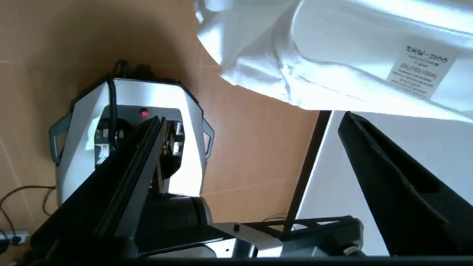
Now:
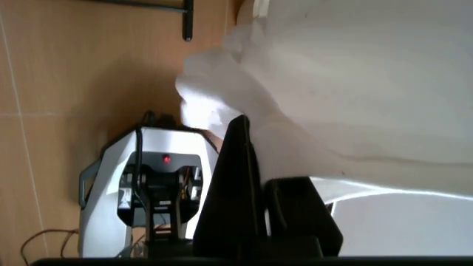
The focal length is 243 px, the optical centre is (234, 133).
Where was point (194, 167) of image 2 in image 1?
[174, 122]
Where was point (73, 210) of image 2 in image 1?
[49, 166]
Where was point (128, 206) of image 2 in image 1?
[106, 162]
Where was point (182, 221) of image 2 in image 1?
[164, 176]
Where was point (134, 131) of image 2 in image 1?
[105, 83]
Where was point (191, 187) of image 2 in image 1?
[172, 142]
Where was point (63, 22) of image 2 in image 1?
out of view
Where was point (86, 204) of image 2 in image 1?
[60, 160]
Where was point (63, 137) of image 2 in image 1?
[27, 88]
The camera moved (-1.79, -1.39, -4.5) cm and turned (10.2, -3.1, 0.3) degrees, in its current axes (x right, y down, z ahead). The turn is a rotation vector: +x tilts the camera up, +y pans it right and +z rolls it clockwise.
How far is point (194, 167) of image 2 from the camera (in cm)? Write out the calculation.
In image 1: (174, 122)
Lens distortion: small
Corrected for the turn = (174, 122) rotated by (-10.2, 3.1, -0.3) degrees = (187, 166)
Disparity in x = 187 − 194 = -7 px, too small to triangulate
Depth ≈ 108.7 cm
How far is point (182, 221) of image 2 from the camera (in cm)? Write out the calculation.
In image 1: (164, 176)
Lens distortion: small
Corrected for the turn = (164, 176) rotated by (-10.2, 3.1, -0.3) degrees = (175, 222)
Disparity in x = 175 − 182 = -7 px, too small to triangulate
Depth ≈ 111.0 cm
